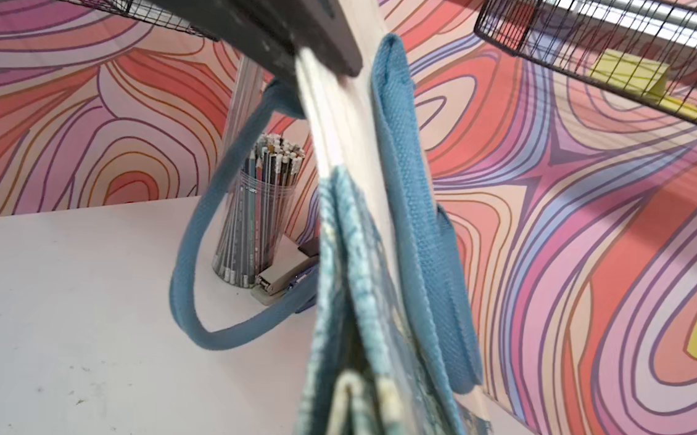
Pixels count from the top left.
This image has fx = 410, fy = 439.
1. Does the camera see the stapler at (282, 272) from a shorter distance than the spot at pixel (195, 169)? Reply YES or NO.
YES
2. Depth comparison between the spot at pixel (86, 170) and the spot at pixel (687, 309): which is farther?
spot at pixel (86, 170)
3. Need depth of the pencil cup at (261, 209) from the camera. (in meters) Just the number.
0.537
4. Give an estimate of the distance between the spot at pixel (687, 309) and the stapler at (282, 272). (in meters) Just the number.
0.487
5. Find the real distance, not the image one, between the spot at pixel (195, 169) and the pencil cup at (261, 209). (in meters) Just the number.
0.305
